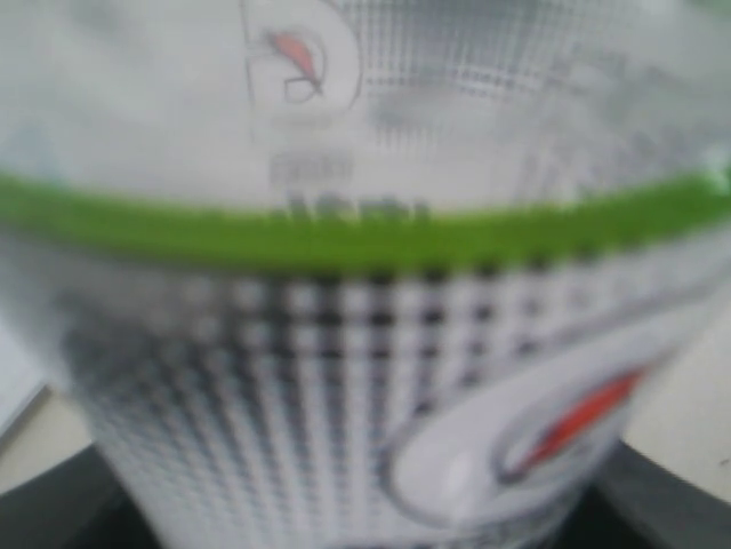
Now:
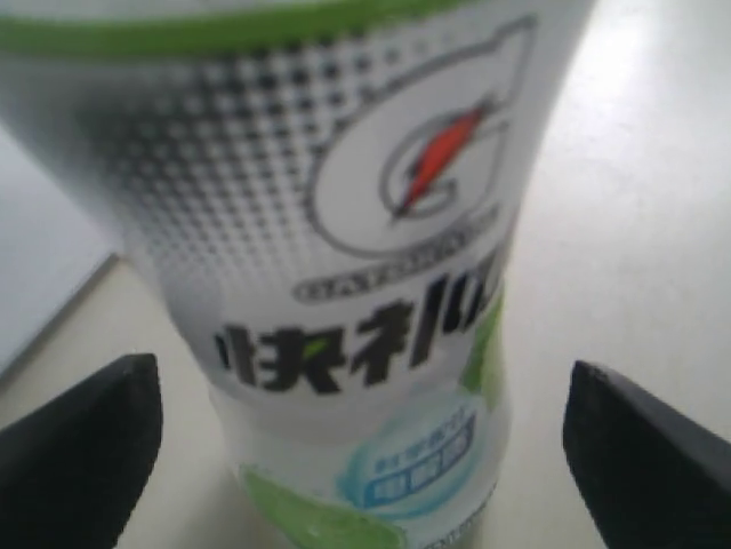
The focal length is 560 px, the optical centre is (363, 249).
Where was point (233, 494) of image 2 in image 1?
out of view
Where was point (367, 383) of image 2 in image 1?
out of view
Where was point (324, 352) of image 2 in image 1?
out of view
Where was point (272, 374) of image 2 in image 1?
out of view
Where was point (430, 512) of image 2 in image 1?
out of view
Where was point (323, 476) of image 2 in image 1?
out of view
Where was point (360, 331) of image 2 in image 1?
out of view
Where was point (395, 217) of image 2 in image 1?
moved
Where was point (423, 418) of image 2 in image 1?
out of view
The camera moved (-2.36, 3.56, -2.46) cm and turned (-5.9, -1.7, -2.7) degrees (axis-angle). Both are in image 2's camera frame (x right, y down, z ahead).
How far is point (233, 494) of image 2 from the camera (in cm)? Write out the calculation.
Same point in image 1: out of view, so can't triangulate
Depth by eye ≈ 15.3 cm
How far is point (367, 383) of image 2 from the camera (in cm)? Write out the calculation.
Same point in image 1: out of view, so can't triangulate
Depth by eye ≈ 7.4 cm
